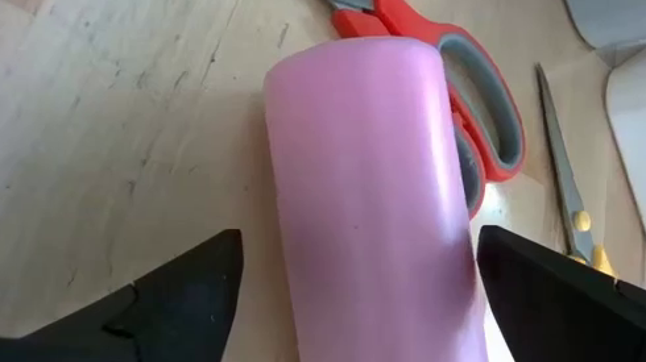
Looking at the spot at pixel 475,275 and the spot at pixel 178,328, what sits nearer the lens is the spot at pixel 178,328.
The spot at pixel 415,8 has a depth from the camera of 0.168 m.
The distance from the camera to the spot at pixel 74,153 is 0.104 m.
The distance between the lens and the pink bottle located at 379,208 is 0.092 m.
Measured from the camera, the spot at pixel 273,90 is 0.103 m away.
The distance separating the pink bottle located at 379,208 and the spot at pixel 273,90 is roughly 0.038 m.
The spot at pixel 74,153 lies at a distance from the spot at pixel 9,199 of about 0.017 m.
